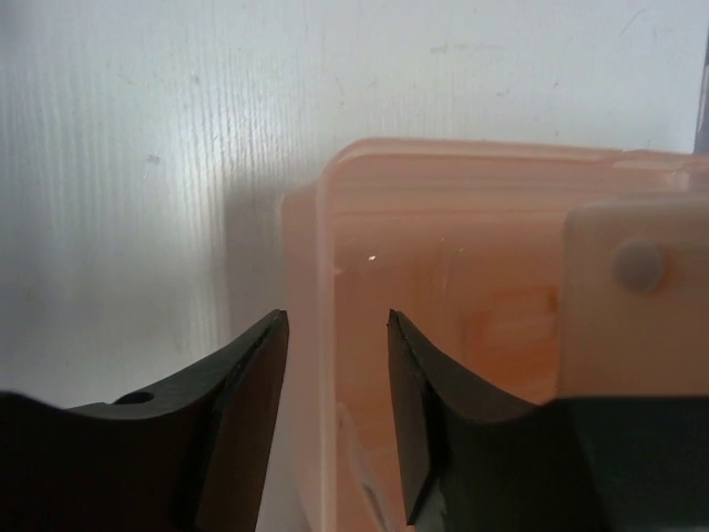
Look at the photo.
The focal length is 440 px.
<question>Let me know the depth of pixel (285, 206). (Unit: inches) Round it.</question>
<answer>About 10 inches.</answer>
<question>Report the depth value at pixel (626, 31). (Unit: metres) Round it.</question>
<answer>About 0.36 metres.</answer>
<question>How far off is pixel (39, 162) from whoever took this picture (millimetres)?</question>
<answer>About 205 millimetres.</answer>
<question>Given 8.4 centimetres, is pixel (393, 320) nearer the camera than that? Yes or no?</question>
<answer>No.</answer>
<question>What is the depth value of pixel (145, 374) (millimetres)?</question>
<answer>About 240 millimetres.</answer>
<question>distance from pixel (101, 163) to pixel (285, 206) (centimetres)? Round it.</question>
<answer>About 10 centimetres.</answer>
